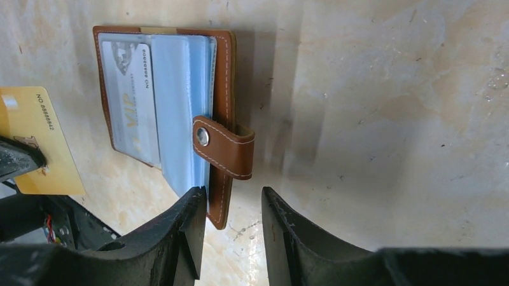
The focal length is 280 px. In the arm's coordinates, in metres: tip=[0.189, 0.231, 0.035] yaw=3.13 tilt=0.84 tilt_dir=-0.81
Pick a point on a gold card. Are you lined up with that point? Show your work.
Gold card: at (15, 109)
Where the gripper would land if lowered vertically: (232, 192)
Gap right in the picture ≈ -0.141 m
Gap up in the picture ≈ 0.037 m
Picture right, in the arm's axes = (cos(yaw), sin(yaw)) = (cos(3.13), sin(3.13)) = (-1.000, 0.012)
Picture up, in the arm's axes = (-sin(yaw), cos(yaw)) = (-0.012, -1.000)
Move = gap right × picture right + gap up × picture up = -0.141 × (-1.000, 0.012) + 0.037 × (-0.012, -1.000) = (0.141, -0.039) m
New position = tip + move = (0.189, 0.231) + (0.141, -0.039) = (0.330, 0.192) m
Length of the move = √(0.141² + (-0.039)²) = 0.146 m
Lined up (within 0.02 m)? 0.146 ≥ 0.02, so no
